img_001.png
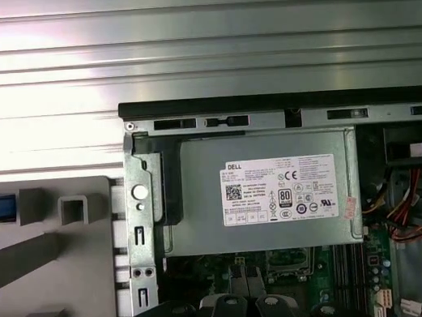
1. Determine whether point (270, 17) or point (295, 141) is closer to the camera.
point (295, 141)
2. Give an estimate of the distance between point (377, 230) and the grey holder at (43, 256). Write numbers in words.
thirty-six centimetres
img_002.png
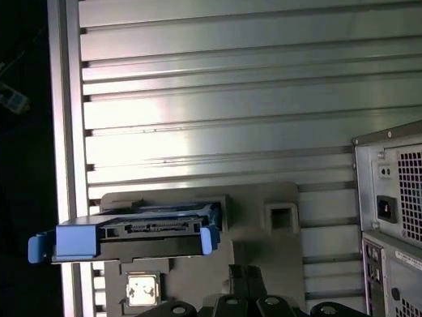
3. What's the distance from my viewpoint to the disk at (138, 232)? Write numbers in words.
twenty-one centimetres
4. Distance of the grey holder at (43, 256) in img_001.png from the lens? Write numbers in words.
thirty-four centimetres
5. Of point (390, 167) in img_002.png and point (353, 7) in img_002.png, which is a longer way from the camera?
point (353, 7) in img_002.png
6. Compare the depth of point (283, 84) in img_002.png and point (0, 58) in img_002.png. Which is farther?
point (0, 58) in img_002.png
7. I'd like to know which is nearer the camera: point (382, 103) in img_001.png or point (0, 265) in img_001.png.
point (382, 103) in img_001.png
